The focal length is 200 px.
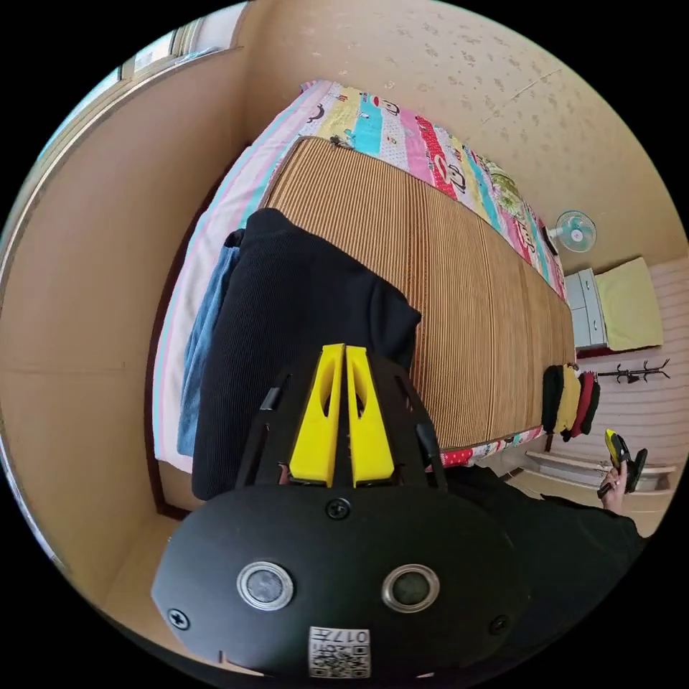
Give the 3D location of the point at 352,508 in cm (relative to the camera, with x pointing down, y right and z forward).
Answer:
(4.3, 0.2, 4.6)

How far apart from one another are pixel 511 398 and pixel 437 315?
0.448 m

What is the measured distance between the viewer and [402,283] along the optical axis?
0.441 meters

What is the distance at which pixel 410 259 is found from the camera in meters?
0.456

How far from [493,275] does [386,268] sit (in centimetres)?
46.9

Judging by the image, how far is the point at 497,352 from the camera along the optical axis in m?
0.548

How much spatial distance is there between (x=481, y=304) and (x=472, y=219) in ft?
1.181

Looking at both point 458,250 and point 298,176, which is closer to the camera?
point 298,176

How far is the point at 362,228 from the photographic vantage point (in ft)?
1.379

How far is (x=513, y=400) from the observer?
22.33 inches

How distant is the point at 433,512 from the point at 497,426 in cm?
69.0

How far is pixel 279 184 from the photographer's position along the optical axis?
1.163ft

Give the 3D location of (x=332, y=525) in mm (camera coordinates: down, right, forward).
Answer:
(46, -4, 42)

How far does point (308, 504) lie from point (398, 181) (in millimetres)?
730

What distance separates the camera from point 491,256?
59.2 centimetres

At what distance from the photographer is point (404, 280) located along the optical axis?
44.4 centimetres

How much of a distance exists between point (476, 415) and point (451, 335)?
0.245m

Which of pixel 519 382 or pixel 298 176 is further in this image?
pixel 519 382

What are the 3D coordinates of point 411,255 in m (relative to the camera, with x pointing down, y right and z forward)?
(-0.244, 0.162, 0.458)

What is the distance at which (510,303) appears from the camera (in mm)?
609
